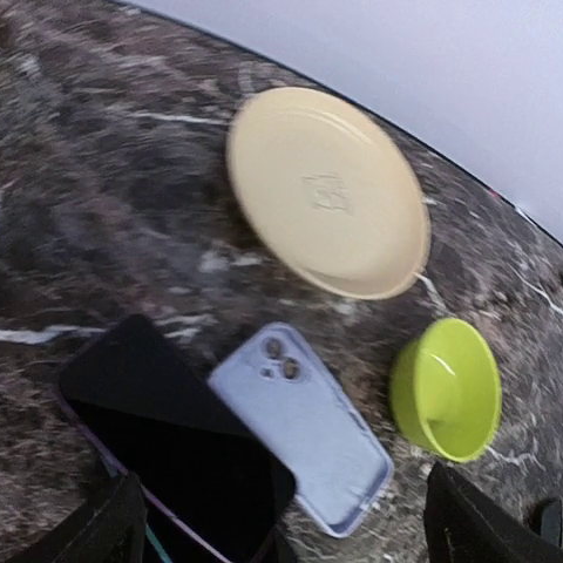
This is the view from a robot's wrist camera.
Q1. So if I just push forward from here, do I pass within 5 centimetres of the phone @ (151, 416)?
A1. No

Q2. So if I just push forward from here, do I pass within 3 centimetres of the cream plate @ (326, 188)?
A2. No

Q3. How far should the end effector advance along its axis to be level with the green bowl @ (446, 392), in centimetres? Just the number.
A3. 19.8

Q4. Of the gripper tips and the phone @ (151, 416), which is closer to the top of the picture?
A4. The phone @ (151, 416)

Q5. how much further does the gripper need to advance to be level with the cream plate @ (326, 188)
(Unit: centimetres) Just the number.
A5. 28.2

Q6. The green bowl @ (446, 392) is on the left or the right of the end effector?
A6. right

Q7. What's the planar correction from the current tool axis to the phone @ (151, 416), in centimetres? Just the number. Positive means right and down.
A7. (-6.7, 5.4)

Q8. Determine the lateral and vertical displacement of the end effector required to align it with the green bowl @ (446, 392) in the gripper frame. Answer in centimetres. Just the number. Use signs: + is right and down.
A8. (14.7, 13.3)

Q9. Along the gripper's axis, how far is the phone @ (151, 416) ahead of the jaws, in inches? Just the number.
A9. 3.4

